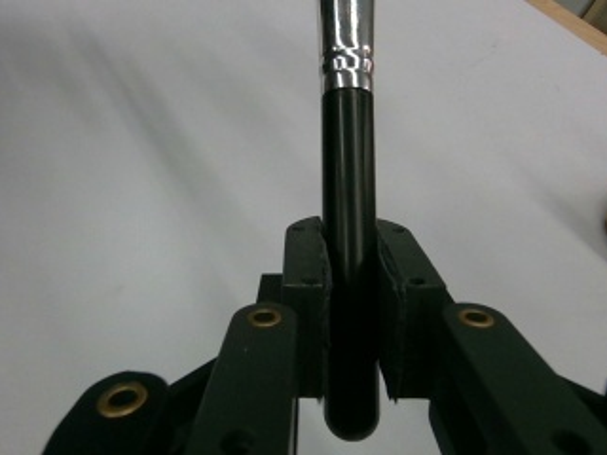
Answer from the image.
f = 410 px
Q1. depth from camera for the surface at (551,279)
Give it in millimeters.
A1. 210

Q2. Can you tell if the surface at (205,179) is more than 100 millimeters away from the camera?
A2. yes

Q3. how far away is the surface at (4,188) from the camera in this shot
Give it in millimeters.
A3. 189

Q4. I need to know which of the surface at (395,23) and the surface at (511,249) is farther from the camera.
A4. surface at (395,23)

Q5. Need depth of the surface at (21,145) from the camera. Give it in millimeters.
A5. 204

